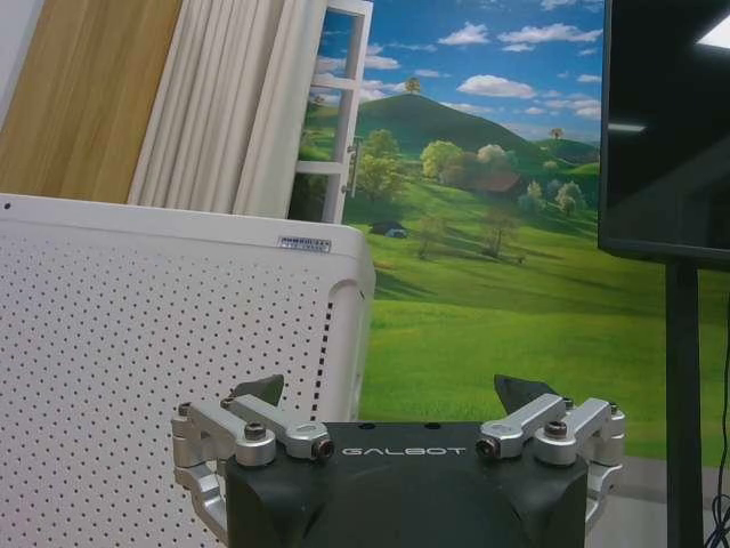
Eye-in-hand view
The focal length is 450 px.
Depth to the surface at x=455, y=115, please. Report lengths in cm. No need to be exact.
The distance between the lens and the surface at x=455, y=115 is 119 centimetres.

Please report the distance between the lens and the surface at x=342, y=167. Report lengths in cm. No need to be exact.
The surface at x=342, y=167 is at a depth of 119 centimetres.

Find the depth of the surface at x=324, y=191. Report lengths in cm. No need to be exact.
Looking through the camera, the surface at x=324, y=191 is about 118 centimetres away.

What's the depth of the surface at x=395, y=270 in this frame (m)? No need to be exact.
Measured from the camera, the surface at x=395, y=270 is 1.11 metres away.

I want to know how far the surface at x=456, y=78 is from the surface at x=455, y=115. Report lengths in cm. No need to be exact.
The 3D distance between the surface at x=456, y=78 and the surface at x=455, y=115 comes to 12 centimetres.

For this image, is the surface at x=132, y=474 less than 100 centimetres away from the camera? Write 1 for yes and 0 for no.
1

